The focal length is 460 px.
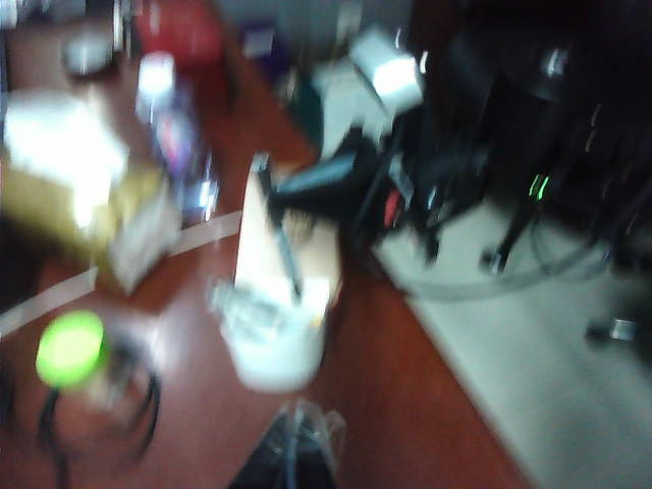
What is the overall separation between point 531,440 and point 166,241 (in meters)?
1.038

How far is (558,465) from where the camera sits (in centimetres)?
111.6

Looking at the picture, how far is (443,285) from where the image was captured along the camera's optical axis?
55.70 inches

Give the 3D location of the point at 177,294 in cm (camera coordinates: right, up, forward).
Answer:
(-17.1, -5.4, 50.4)

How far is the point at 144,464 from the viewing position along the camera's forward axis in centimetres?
40.3

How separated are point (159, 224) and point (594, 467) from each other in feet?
3.806

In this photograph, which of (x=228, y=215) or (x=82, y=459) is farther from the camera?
(x=228, y=215)

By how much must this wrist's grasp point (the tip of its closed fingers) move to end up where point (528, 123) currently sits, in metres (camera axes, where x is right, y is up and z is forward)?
(0.137, 0.119, 0.213)

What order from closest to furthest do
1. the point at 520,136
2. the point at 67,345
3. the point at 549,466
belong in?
the point at 520,136
the point at 67,345
the point at 549,466

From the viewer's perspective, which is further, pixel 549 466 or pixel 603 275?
pixel 603 275

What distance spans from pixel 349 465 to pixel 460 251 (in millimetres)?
1167

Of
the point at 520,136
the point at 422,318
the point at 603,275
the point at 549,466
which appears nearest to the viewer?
the point at 520,136

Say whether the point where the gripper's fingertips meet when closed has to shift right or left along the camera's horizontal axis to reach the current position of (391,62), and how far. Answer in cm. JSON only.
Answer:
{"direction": "right", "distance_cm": 4.3}

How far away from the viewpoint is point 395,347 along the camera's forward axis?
476 millimetres

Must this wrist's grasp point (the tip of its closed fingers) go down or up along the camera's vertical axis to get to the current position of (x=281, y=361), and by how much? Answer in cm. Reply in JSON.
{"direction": "down", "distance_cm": 6.2}

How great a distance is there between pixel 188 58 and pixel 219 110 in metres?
0.095

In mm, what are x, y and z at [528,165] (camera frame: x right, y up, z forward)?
(135, 56, 325)

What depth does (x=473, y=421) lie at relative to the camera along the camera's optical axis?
0.434m

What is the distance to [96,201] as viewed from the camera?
0.451m

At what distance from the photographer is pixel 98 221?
0.441 meters

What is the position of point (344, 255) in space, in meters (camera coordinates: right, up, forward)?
(0.012, -0.011, 0.545)

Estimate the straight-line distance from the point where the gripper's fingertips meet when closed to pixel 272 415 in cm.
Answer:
36.0

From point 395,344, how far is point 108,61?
0.645m

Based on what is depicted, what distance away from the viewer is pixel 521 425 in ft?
3.835

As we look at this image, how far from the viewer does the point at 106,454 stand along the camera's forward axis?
0.406 m

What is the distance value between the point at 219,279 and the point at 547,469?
3.287ft

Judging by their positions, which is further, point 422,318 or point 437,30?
point 437,30
